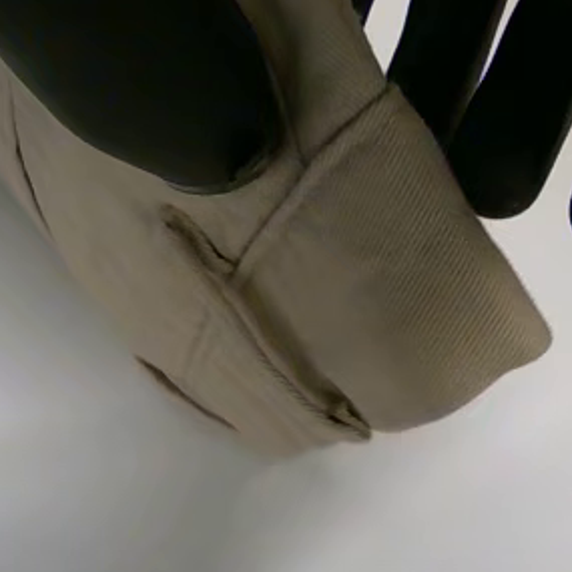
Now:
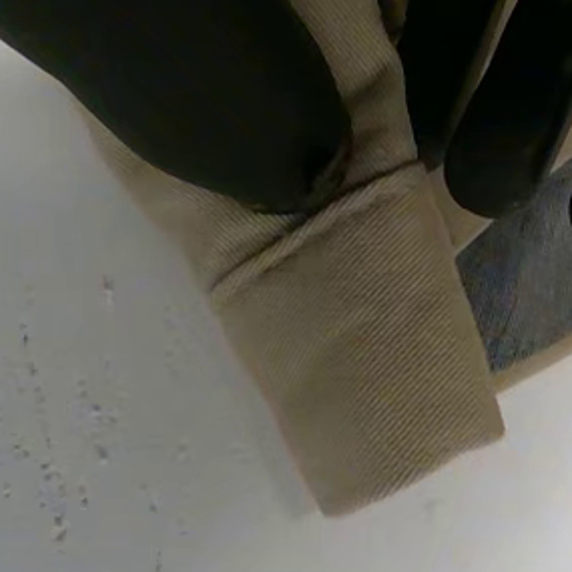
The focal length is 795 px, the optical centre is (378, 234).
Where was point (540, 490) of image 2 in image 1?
out of view
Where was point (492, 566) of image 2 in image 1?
out of view
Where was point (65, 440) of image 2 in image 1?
out of view
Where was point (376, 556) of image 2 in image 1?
out of view
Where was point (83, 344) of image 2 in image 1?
out of view
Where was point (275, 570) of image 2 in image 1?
out of view
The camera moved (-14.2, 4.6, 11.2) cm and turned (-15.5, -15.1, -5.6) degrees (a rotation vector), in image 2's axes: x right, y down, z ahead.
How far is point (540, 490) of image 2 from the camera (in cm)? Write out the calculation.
Same point in image 1: out of view, so can't triangulate
Estimated depth ≈ 15.6 cm
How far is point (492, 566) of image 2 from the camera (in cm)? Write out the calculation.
Same point in image 1: out of view, so can't triangulate
Estimated depth ≈ 14.9 cm
